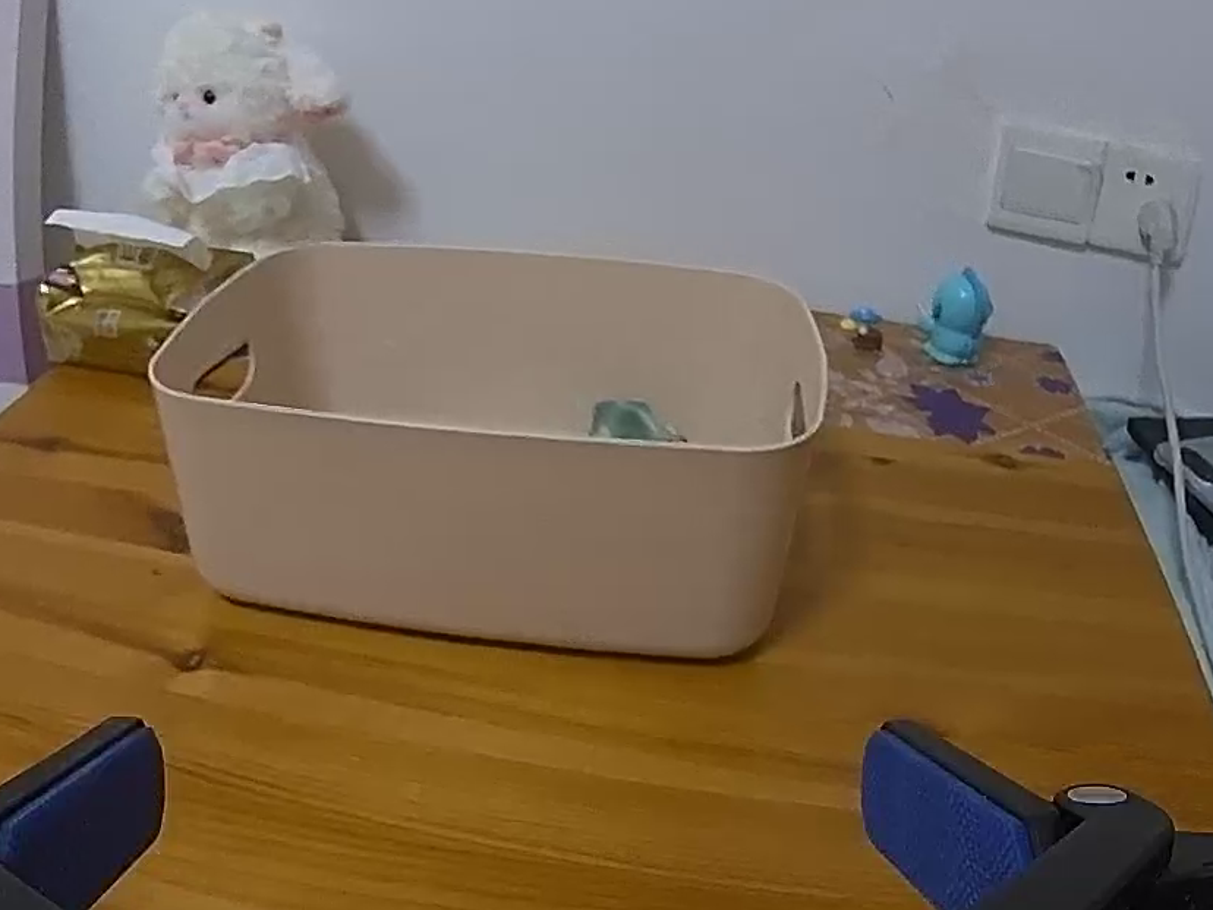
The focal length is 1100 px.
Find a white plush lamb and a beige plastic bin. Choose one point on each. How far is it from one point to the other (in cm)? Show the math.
White plush lamb: pixel (239, 134), depth: about 73.3 cm
Beige plastic bin: pixel (492, 460), depth: about 41.2 cm
Difference in the image plane: about 30.4 cm
Depth difference = 73.3 - 41.2 = 32.1 cm
Total distance = sqrt(difference in the image plane^2 + depth difference^2) = sqrt(30.4^2 + 32.1^2) = 44.2 cm
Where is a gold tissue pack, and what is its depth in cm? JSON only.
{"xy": [119, 306], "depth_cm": 69.4}
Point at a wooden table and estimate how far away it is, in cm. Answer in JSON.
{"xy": [580, 768], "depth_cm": 41.7}
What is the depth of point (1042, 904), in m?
0.072
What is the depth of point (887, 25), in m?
0.705
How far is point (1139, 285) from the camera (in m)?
0.753
